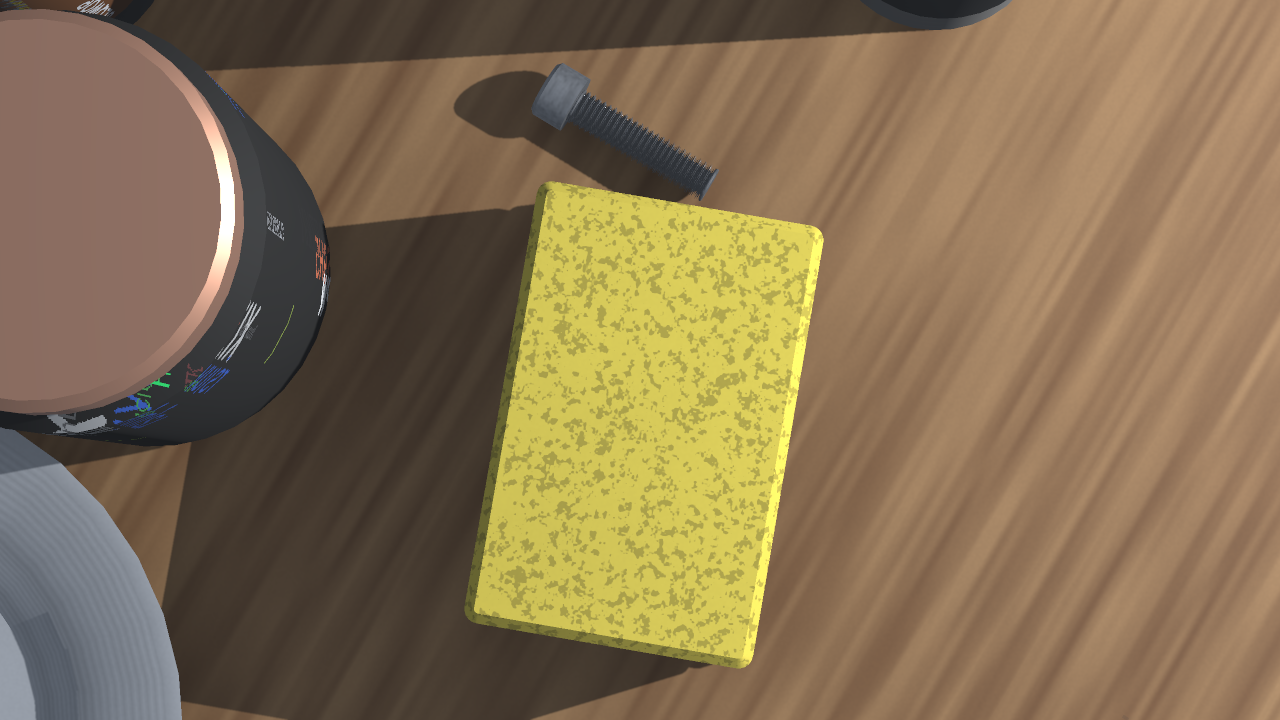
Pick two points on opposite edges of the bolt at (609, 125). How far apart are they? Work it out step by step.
Physical size ~ 4.0 cm
Edge pixels: (543, 85), (709, 185)
Apparent size = sqrt((709 - 543)**2 + (185 - 85)**2) = 194 px
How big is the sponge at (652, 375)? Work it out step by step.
Physical size ~ 8.7 cm
Edge pixels: (606, 645), (682, 204)
Apparent size = sqrt((682 - 606)**2 + (645 - 204)**2) = 448 px
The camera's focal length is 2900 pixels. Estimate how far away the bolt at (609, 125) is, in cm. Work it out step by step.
Depth = focal length * physical size / apparent size = 2900 * 4.0 / 194 = 59.8 cm
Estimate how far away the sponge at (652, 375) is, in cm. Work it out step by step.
Depth = focal length * physical size / apparent size = 2900 * 8.7 / 448 = 56.3 cm
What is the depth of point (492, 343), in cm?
60.7
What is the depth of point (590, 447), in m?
0.566
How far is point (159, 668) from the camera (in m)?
0.588
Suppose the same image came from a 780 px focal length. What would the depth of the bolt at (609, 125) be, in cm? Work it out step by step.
Depth = focal length * physical size / apparent size = 780 * 4.0 / 194 = 16.1 cm
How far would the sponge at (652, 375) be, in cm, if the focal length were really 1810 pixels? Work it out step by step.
Depth = focal length * physical size / apparent size = 1810 * 8.7 / 448 = 35.1 cm
